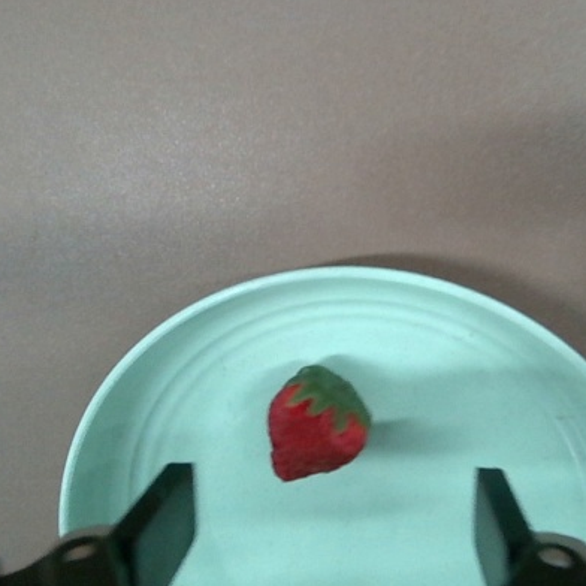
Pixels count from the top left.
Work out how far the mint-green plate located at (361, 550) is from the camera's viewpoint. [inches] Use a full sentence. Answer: Looking through the camera, the mint-green plate located at (361, 550) is about 8.1 in away.
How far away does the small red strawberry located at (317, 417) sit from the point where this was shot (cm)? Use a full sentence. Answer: Seen from the camera, the small red strawberry located at (317, 417) lies at a depth of 17.7 cm.
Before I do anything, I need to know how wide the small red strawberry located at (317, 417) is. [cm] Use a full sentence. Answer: To grasp the small red strawberry located at (317, 417), the gripper must open about 3.1 cm.
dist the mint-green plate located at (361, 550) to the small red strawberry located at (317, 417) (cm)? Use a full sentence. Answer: From the mint-green plate located at (361, 550) to the small red strawberry located at (317, 417) it is 6.3 cm.
